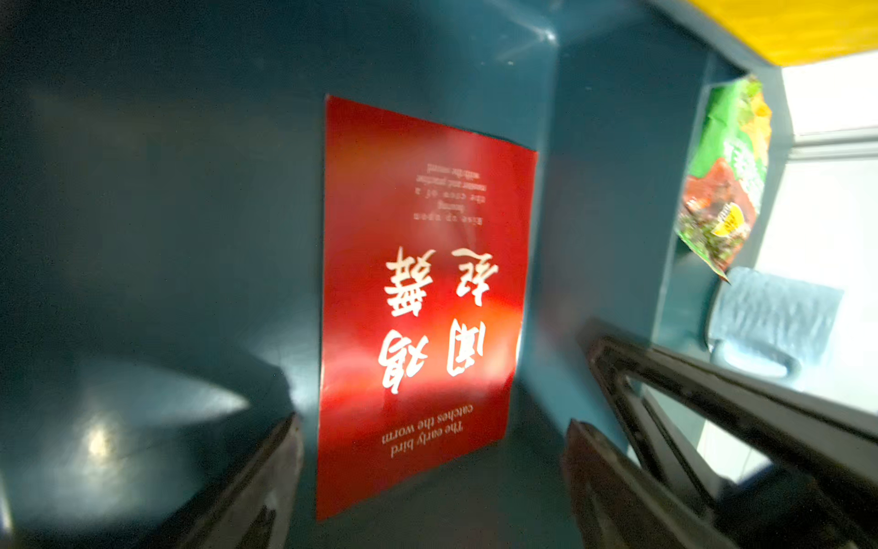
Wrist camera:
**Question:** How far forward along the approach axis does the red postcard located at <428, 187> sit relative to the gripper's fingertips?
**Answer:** Looks like 5.1 centimeters.

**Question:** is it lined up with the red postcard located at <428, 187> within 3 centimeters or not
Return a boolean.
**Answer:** False

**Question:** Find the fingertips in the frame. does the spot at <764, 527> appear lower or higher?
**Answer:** In the frame, the spot at <764, 527> appears lower than the fingertips.

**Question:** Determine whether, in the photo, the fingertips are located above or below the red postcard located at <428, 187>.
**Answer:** In the photo, the fingertips are below the red postcard located at <428, 187>.

